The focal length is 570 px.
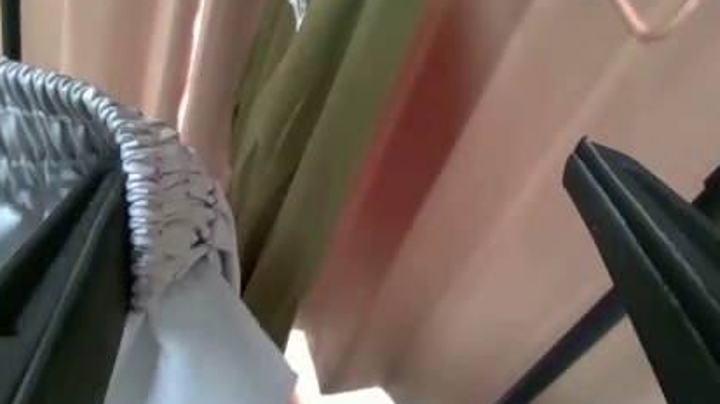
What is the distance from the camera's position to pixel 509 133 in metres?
0.662

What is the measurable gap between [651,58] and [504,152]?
182 millimetres

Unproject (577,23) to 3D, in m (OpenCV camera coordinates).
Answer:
(0.214, -0.176, 0.563)

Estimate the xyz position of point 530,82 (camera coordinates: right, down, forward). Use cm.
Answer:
(18.3, -12.8, 61.6)

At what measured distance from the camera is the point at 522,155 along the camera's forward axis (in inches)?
26.56

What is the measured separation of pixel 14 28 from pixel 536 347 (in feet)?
3.073

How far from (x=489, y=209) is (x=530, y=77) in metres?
0.191

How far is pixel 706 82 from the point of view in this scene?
55.9 cm

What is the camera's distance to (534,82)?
2.016ft

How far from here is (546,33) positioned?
1.898ft

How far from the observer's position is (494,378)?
3.047 feet

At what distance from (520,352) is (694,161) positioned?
390mm

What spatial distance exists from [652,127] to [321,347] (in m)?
0.671

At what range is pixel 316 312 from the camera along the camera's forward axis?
0.982 m

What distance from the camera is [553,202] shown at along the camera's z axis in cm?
69.5

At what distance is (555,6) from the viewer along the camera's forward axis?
0.560m

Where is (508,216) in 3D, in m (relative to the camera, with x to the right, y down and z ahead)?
(0.187, 0.018, 0.731)

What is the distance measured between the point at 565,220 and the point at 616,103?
16.2 centimetres
